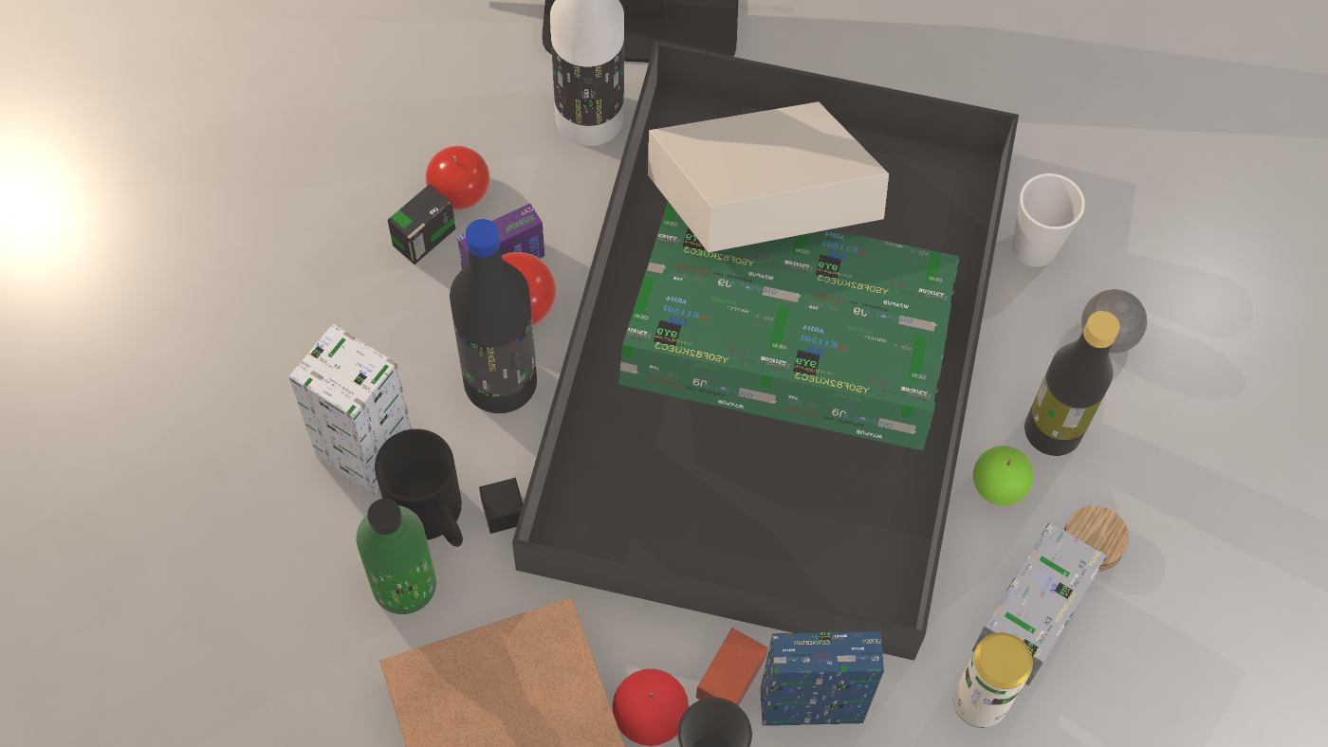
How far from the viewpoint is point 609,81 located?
205.4cm

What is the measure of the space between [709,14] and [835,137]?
0.865ft

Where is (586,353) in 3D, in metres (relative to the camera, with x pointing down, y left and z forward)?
(-0.021, 0.081, 2.035)

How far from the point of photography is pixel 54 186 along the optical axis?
2.114 meters

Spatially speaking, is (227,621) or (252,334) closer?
(227,621)

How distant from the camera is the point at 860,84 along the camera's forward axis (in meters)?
2.104

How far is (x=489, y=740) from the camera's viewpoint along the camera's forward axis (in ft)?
5.883

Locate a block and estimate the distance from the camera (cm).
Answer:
[732, 668], 185.4 cm

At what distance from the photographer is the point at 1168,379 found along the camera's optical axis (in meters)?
2.039

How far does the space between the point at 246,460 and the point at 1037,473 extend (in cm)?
80.3

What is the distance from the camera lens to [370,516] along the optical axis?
175.7 cm

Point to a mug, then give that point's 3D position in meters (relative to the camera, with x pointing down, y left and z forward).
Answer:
(419, 476), at (0.104, 0.246, 1.969)

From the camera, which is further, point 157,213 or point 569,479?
point 157,213

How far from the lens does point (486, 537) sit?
1.946 meters

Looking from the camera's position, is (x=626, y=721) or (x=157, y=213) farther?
(x=157, y=213)

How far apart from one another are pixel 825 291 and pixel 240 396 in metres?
0.609

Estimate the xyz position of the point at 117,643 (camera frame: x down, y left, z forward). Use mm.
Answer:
(261, 529, 1889)

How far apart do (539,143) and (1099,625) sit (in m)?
0.790

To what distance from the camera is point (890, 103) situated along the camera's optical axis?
2.120 metres
